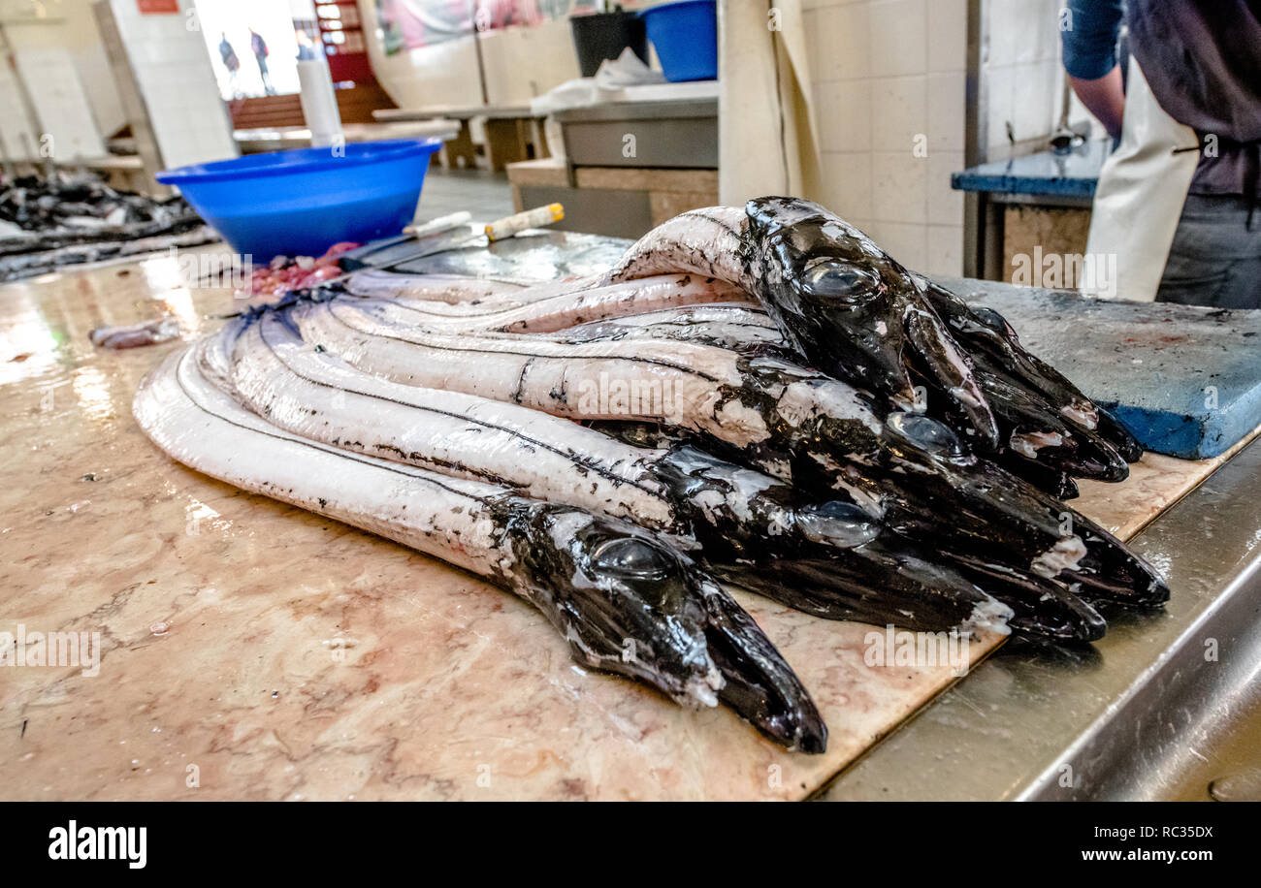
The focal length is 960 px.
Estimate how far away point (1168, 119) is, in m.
1.109
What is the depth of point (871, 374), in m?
0.568
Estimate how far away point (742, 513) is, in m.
0.588
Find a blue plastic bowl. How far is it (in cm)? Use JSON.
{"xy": [307, 194], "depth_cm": 149.9}
